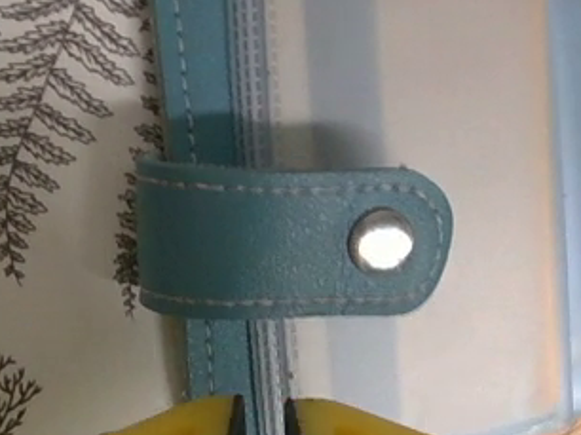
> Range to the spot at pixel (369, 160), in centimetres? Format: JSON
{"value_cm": 12}
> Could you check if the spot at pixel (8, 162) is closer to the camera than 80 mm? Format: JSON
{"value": false}
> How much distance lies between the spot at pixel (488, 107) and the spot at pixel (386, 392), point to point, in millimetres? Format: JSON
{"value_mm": 52}
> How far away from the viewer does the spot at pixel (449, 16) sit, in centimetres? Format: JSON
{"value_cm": 12}
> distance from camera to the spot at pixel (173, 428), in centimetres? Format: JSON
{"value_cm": 8}
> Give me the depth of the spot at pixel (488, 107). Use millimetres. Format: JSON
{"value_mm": 130}
